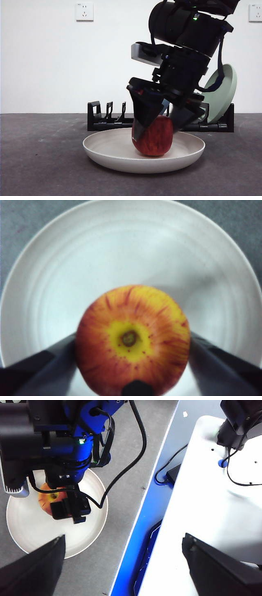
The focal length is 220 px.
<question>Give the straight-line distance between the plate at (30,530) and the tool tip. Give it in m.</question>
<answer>0.354 m</answer>
